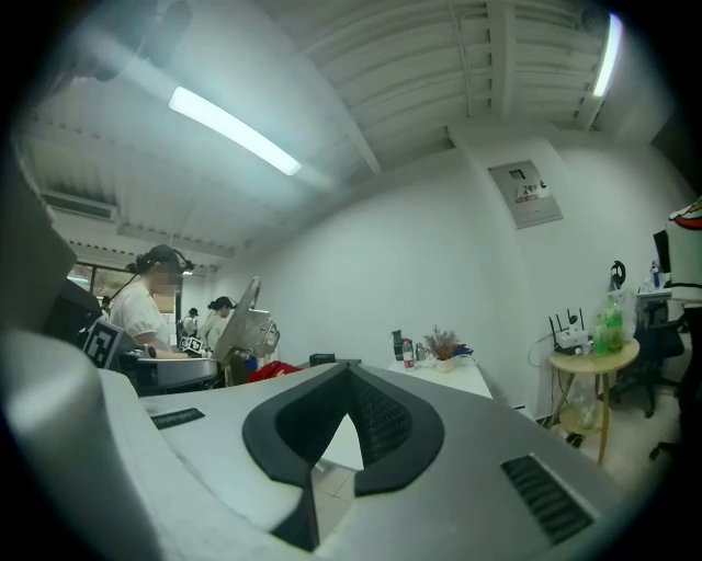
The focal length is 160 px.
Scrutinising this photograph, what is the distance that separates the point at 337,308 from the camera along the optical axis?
2.05 meters

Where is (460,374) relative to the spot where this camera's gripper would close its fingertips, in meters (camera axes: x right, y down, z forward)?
(0.704, 0.513, 0.743)

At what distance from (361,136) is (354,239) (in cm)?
118.9

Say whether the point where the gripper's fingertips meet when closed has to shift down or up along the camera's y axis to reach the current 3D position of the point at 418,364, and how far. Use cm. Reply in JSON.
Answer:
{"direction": "down", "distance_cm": 59.8}

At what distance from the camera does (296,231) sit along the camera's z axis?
8.601ft

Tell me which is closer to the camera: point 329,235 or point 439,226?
point 439,226

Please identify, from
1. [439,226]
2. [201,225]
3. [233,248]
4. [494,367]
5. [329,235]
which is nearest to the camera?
[494,367]

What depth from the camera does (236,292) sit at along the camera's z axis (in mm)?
3406

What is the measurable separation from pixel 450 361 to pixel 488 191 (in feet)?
5.23

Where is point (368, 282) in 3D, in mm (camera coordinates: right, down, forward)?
(225, -18, 1900)

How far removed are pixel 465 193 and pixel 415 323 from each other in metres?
1.52

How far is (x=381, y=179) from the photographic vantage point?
1990mm

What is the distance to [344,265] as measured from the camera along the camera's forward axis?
207.9 centimetres

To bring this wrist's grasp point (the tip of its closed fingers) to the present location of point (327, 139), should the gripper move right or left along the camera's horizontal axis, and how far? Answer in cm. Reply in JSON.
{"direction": "left", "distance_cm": 24.2}

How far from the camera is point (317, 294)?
2.23 meters

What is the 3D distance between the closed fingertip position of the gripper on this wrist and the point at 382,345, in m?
1.77

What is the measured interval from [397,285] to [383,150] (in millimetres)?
1776

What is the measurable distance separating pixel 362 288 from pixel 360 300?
0.14m

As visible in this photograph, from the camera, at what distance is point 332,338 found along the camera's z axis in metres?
2.03

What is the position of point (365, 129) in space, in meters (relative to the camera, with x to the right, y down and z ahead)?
(0.202, -1.795, 1.523)

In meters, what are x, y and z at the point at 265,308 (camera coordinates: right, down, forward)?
(-1.461, 0.438, 2.759)

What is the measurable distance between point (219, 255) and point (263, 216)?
78.15 inches

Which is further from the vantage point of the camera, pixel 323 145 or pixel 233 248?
pixel 233 248

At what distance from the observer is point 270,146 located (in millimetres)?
1158

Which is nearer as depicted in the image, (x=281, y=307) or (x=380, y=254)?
(x=380, y=254)

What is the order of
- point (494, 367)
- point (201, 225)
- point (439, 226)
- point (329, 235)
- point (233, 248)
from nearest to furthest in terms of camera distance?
point (494, 367) < point (439, 226) < point (329, 235) < point (201, 225) < point (233, 248)

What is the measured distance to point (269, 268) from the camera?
9.366 feet
